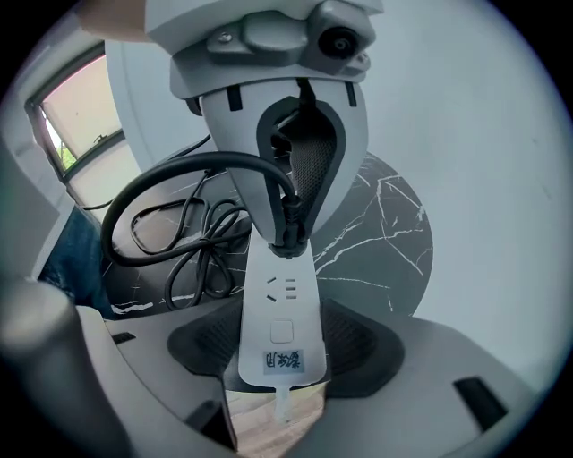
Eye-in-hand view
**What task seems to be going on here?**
Plugging a cable into a power strip

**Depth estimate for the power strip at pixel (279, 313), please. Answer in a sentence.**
The camera is 8.3 centimeters from the power strip at pixel (279, 313).

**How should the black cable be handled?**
Hold it by the firm connector at its end rather than pulling on the cord.

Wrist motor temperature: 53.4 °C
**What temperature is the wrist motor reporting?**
The wrist motor is reporting 53.4 °C.

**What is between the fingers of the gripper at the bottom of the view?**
A white power strip

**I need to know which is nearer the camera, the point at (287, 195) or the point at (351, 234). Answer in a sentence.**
The point at (287, 195) is the nearer one.

